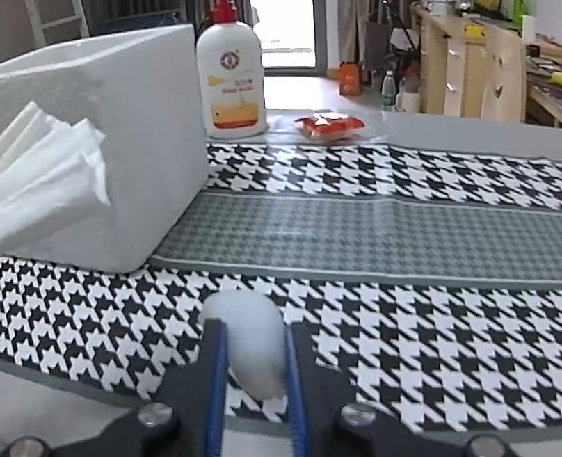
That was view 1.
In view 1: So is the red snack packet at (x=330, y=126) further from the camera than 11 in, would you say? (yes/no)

Yes

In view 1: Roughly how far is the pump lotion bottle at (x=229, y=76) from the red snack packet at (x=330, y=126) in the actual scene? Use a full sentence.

The real-world distance between the pump lotion bottle at (x=229, y=76) and the red snack packet at (x=330, y=126) is approximately 5.3 in.

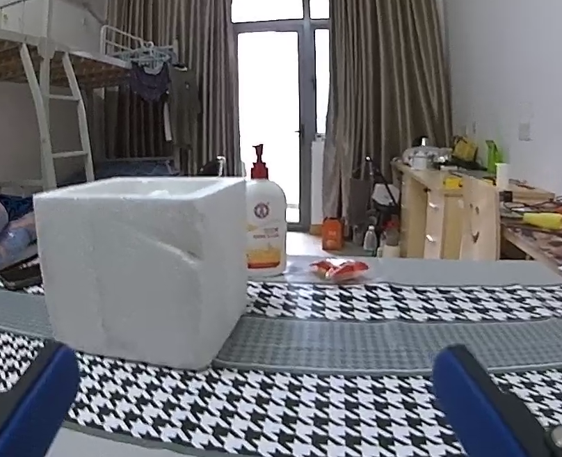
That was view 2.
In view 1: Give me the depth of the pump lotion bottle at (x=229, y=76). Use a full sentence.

The pump lotion bottle at (x=229, y=76) appears at a camera distance of 19.1 in.

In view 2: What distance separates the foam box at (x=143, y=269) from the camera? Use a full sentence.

The photo places the foam box at (x=143, y=269) at a depth of 14.0 in.

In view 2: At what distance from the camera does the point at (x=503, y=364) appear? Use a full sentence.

Relative to the camera, the point at (x=503, y=364) sits at a depth of 14.6 in.

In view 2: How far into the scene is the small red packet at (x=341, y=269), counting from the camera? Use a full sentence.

The scene depth at the small red packet at (x=341, y=269) is 23.8 in.

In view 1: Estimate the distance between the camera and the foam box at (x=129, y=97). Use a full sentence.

The foam box at (x=129, y=97) appears at a camera distance of 10.7 in.

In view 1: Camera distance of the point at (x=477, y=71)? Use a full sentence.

The point at (x=477, y=71) is at a depth of 58.4 in.

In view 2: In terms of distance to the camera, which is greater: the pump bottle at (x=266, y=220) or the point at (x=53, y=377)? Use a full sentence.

For the pump bottle at (x=266, y=220) versus the point at (x=53, y=377), the deeper object is the pump bottle at (x=266, y=220).

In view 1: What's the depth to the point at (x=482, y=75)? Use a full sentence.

The photo places the point at (x=482, y=75) at a depth of 58.9 in.

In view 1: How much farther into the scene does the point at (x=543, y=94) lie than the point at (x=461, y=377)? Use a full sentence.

Relative to the point at (x=461, y=377), the point at (x=543, y=94) is further back by 20.2 in.

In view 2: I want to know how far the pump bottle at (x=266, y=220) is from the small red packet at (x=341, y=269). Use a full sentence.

The small red packet at (x=341, y=269) lies at a distance from the pump bottle at (x=266, y=220) of about 5.1 in.

